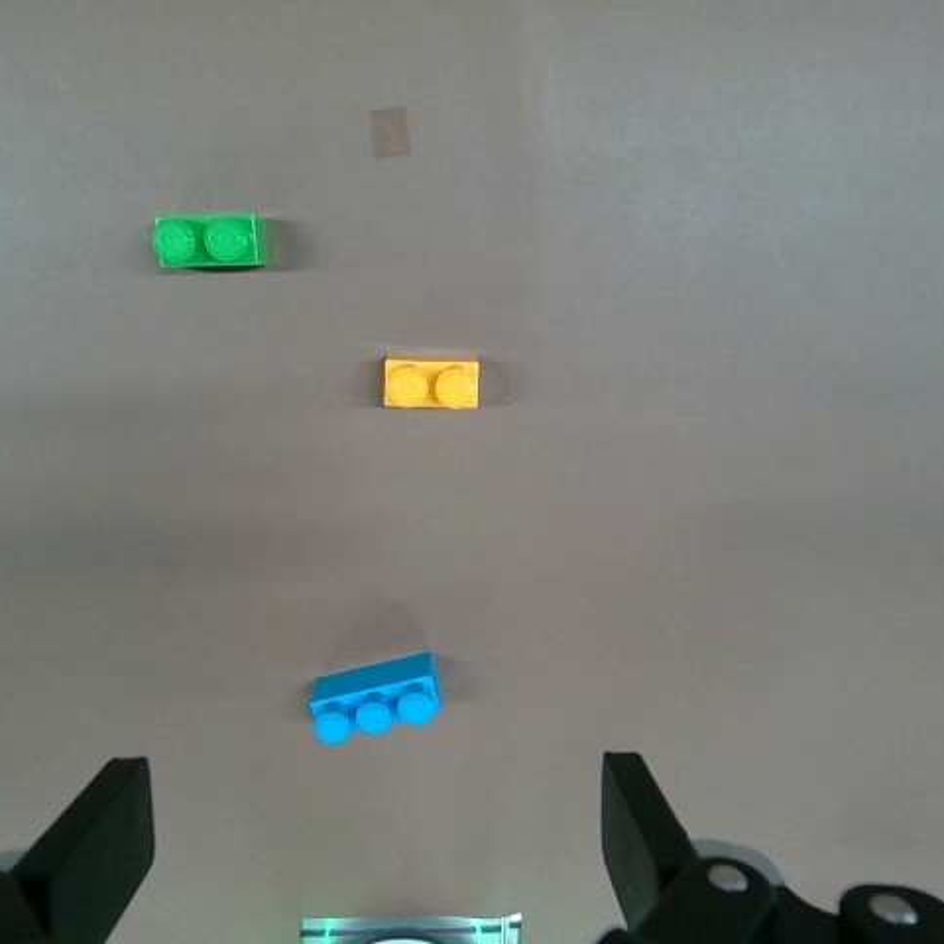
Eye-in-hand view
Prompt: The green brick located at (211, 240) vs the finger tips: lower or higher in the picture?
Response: The green brick located at (211, 240) is higher in the picture.

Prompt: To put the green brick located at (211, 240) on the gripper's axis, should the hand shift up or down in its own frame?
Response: To aim directly at the green brick located at (211, 240), the end effector must shift, in its own frame, up.

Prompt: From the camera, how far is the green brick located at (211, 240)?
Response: The camera sees the green brick located at (211, 240) at a depth of 46.5 centimetres.

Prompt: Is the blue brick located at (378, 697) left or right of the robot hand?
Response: Relative to the end effector, the blue brick located at (378, 697) falls on the left.

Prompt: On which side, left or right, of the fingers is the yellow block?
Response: Compared with the jaws, the yellow block is off to the right.

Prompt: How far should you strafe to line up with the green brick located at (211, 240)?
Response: Compared with the fingertips, the green brick located at (211, 240) sits off to the side by 12.3 centimetres left.

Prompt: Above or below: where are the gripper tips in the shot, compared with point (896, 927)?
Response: The gripper tips appear above point (896, 927) in the shot.

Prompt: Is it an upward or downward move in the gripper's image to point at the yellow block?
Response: For pointing at the yellow block, the required shift in the wrist image is up.

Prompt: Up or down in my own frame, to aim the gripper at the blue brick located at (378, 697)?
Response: In the gripper frame, pointing straight at the blue brick located at (378, 697) requires the gripper to move down.

